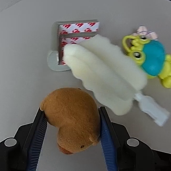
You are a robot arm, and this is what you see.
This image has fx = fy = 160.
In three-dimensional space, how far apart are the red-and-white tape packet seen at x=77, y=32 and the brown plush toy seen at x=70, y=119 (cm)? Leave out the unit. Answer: 12.9
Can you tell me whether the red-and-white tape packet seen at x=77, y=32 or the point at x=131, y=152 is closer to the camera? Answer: point at x=131, y=152
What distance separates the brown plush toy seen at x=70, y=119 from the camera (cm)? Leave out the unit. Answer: 9.8
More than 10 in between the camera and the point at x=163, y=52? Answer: No.
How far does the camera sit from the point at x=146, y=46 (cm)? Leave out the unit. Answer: 17.0
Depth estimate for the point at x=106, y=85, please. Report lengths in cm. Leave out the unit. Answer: 13.7
